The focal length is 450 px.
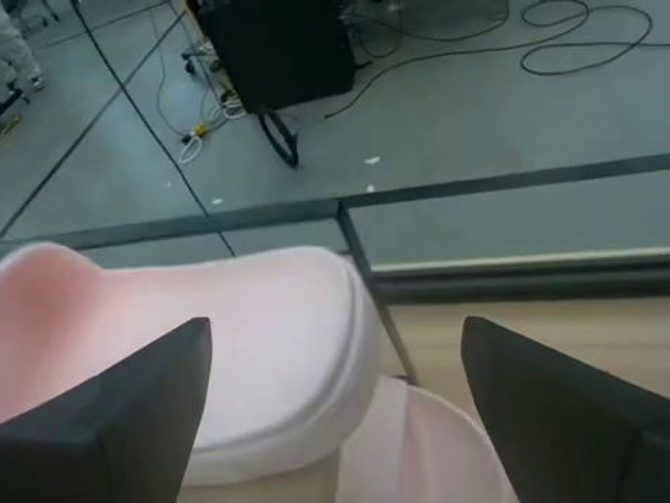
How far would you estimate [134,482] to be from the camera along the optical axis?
63 mm

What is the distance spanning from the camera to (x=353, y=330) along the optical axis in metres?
0.14

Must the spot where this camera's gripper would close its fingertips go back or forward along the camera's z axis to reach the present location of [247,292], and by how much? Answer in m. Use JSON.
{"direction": "forward", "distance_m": 0.044}

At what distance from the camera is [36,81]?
4.06 metres

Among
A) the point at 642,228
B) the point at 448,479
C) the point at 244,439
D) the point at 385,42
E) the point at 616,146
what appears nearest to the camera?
the point at 244,439

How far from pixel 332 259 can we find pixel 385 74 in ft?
7.86

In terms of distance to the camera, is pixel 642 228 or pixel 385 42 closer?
pixel 642 228

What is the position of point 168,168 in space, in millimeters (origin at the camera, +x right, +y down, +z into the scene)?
(-934, -463, 2464)

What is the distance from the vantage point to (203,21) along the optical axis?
2114 mm

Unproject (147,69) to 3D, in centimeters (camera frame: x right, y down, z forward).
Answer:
(-149.7, -144.9, 349.1)

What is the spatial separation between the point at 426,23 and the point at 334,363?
111.35 inches

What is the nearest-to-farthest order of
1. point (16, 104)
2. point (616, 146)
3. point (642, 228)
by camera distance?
1. point (642, 228)
2. point (616, 146)
3. point (16, 104)

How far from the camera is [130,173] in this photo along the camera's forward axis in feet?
8.37

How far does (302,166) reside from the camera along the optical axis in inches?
81.05

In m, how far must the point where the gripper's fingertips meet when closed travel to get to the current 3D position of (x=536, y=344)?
0.04

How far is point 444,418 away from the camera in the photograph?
0.863ft

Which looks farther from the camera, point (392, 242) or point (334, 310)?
point (392, 242)

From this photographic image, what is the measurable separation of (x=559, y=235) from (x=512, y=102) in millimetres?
732

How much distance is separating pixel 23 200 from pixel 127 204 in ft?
3.33

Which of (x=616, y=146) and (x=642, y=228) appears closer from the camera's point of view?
(x=642, y=228)

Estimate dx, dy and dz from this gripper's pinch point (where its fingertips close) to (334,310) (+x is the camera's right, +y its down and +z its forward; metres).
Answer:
(-0.002, -0.001, 0.029)

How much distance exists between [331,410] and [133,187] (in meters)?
2.61

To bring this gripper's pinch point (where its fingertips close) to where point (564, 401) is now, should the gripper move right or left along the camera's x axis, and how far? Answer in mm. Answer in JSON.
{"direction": "right", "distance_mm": 35}

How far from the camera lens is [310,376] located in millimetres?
128

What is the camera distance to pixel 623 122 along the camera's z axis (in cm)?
166.9

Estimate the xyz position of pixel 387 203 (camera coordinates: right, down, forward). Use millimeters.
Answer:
(193, -183, 1750)

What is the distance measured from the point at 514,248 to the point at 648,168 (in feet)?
1.65
